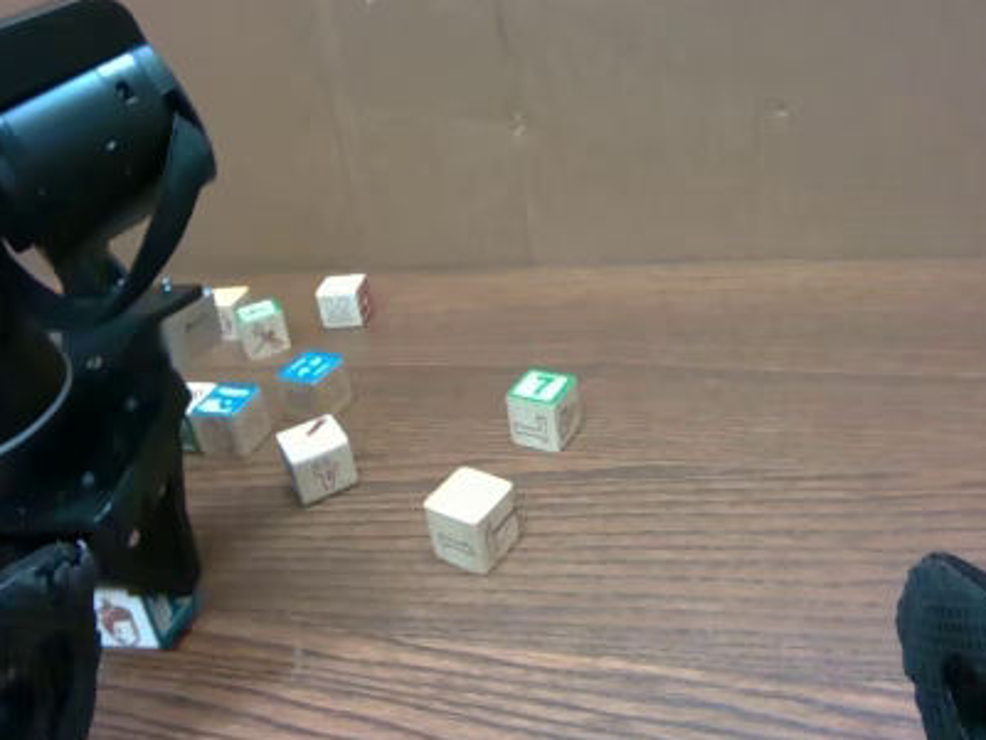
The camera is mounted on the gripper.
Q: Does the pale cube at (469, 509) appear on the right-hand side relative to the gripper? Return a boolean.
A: False
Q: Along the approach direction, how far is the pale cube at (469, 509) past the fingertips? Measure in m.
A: 0.205
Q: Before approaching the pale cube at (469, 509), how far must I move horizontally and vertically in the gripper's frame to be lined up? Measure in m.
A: left by 0.023, then down by 0.154
